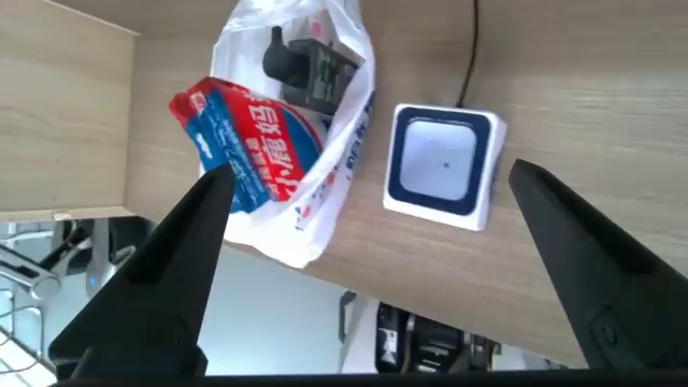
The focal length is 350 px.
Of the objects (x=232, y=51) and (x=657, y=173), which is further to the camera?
(x=232, y=51)

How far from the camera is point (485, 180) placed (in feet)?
1.005

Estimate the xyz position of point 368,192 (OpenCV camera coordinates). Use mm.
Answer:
(29, 0, 404)

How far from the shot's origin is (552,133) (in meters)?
0.315

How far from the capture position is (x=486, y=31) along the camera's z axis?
34.3cm

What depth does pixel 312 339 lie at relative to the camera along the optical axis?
54.51 inches

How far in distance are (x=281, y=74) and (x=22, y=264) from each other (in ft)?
5.935

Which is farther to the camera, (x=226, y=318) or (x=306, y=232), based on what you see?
(x=226, y=318)

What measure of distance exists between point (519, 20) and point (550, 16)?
26 mm

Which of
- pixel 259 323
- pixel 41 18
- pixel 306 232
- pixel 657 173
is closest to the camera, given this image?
pixel 657 173

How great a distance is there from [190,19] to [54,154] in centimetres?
30.6

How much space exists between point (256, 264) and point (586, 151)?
1.411 meters

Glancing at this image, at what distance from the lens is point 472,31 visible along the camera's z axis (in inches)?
13.79

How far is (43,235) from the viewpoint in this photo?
221.1 cm

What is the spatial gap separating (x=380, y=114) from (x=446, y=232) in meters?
0.151

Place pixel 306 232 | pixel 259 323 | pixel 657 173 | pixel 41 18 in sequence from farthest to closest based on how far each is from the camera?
pixel 259 323
pixel 41 18
pixel 306 232
pixel 657 173

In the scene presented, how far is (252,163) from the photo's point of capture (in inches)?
12.98

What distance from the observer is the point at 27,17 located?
493 millimetres

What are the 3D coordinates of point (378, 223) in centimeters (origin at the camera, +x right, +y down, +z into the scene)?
(4.1, 3.4, 39.7)

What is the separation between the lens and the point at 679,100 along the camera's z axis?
273mm

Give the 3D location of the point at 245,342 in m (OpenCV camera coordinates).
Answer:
(-0.431, 0.663, 1.548)

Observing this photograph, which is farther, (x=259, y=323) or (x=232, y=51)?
(x=259, y=323)

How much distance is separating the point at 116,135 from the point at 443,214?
60.0 centimetres
